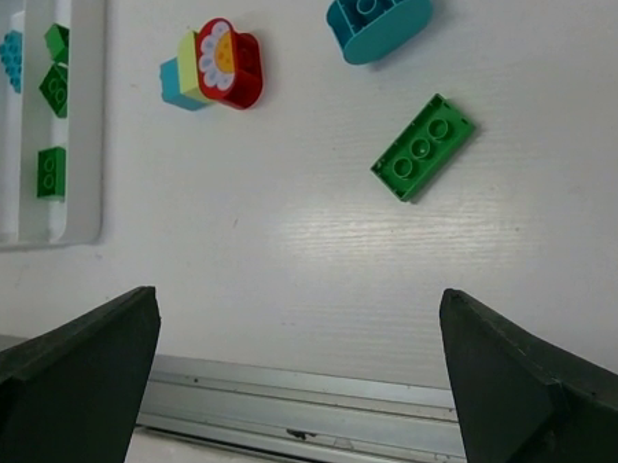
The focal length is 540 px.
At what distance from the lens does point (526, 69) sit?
31.4 cm

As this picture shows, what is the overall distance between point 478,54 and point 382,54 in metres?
0.063

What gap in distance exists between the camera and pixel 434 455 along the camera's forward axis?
0.340m

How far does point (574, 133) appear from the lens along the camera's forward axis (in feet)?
0.980

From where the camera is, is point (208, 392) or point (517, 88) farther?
point (208, 392)

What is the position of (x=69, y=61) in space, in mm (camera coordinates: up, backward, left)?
(154, -486, 216)

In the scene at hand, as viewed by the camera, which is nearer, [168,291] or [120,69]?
[168,291]

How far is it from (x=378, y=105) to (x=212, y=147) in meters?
0.148

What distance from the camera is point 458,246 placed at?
0.330 m

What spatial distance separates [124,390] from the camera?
0.125m

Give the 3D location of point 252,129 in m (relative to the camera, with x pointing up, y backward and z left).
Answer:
(0.079, -0.419, 0.044)

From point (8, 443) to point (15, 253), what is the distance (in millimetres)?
564

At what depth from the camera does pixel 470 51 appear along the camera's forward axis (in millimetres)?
333

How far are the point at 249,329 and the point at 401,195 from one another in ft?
0.514

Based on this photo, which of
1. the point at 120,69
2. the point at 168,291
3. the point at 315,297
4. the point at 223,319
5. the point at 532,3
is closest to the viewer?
the point at 532,3

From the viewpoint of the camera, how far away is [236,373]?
1.376ft

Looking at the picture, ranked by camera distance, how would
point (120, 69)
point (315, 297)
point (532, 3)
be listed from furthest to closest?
point (120, 69) > point (315, 297) > point (532, 3)

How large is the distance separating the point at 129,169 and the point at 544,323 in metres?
0.366

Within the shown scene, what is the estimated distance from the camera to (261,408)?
41.2 cm

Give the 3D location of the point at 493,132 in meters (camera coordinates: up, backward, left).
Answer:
(0.060, -0.322, -0.111)

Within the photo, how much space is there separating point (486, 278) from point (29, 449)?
0.914ft

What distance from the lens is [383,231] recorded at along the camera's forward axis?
35.6cm

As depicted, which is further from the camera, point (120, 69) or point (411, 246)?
point (120, 69)
